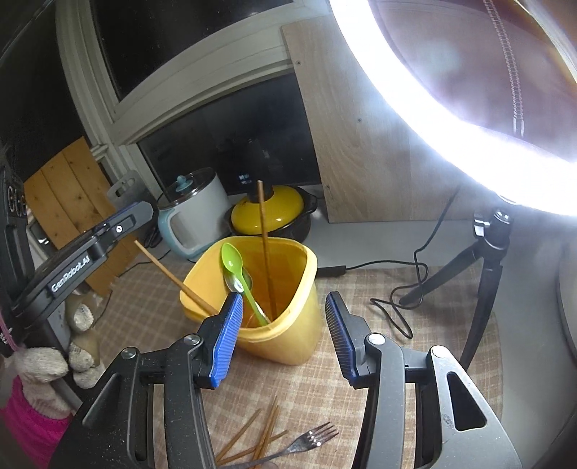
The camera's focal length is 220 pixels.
Along the camera's viewing axis, pixel (266, 271) is 10.9 inches out.
Pixel (280, 334) and pixel (189, 293) sit about 4.6 inches from each other.
The depth of pixel (362, 415) is 7.5 inches.
The picture puts pixel (189, 293) at a depth of 9.1 inches.
Relative to the camera, pixel (280, 334) sits at a depth of 7.3 inches.
The range from the camera to pixel (294, 371) is 10.3 inches.
From the viewpoint of this photo, pixel (258, 425) is 8.3 inches away.
